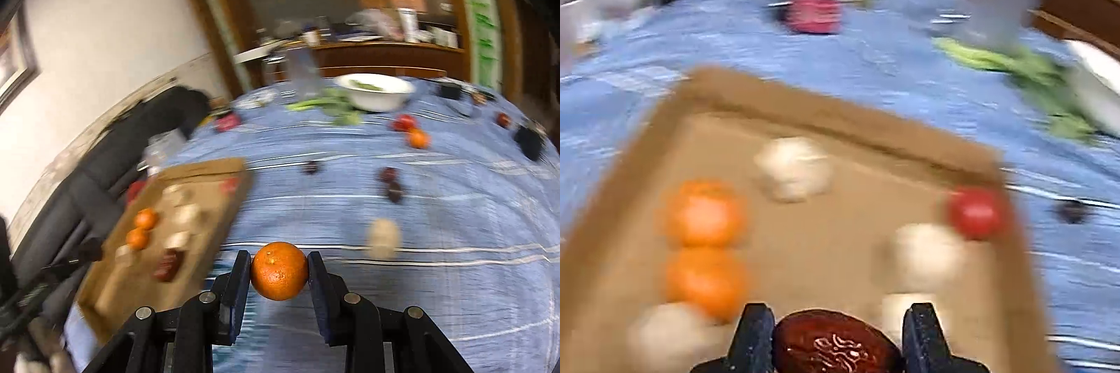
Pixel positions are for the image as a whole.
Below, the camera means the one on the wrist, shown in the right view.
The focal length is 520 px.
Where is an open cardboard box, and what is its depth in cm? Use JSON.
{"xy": [826, 122], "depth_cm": 31.7}
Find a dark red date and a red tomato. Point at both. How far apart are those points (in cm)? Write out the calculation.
Dark red date: at (838, 368), depth: about 10.8 cm
Red tomato: at (975, 212), depth: about 29.2 cm
Offset across the image: about 8.2 cm
Depth offset = 29.2 - 10.8 = 18.4 cm
Distance = sqrt(offset across the image^2 + depth offset^2) = sqrt(8.2^2 + 18.4^2) = 20.1 cm
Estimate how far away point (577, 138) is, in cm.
26.2
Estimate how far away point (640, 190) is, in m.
0.250
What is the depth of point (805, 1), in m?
0.447
